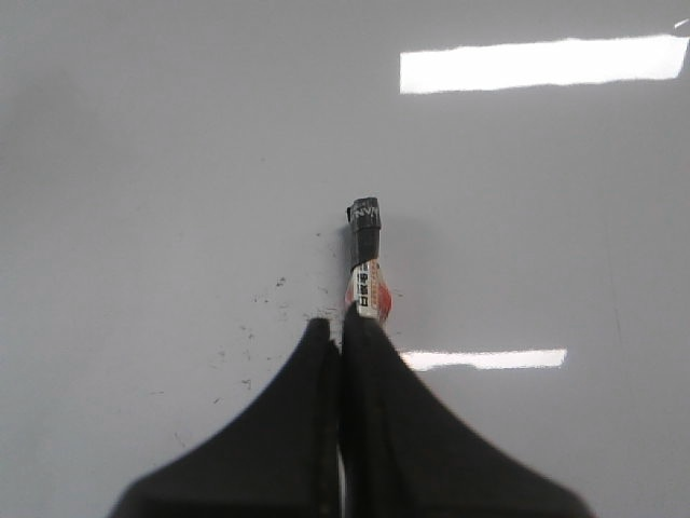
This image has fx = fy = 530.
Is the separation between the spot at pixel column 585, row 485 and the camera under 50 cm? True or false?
True.
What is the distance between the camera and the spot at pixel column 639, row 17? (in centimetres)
40.9 cm.
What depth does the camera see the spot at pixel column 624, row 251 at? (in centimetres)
36.0 cm.
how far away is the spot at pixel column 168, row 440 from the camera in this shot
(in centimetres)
33.2 cm.
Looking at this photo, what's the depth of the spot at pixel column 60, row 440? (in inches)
13.1 in.
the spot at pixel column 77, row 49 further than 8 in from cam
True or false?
True.
